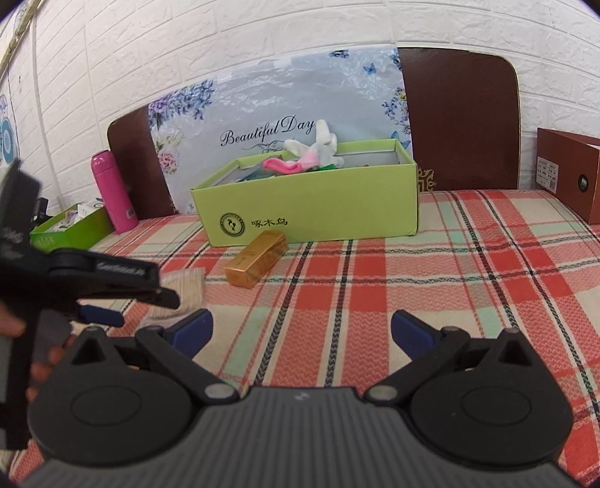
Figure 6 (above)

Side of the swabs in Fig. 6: left.
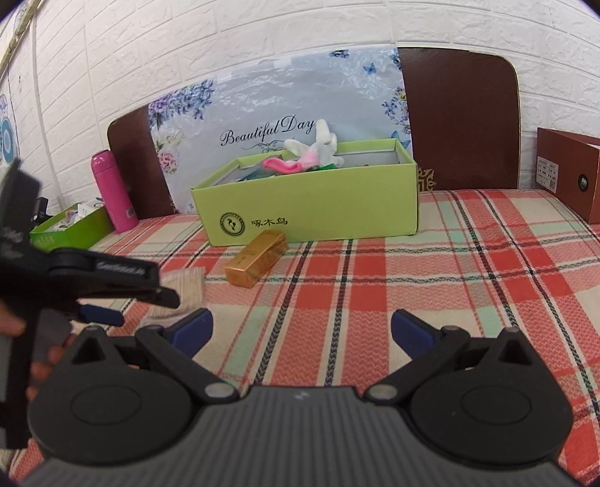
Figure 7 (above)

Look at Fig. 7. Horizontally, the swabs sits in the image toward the left.
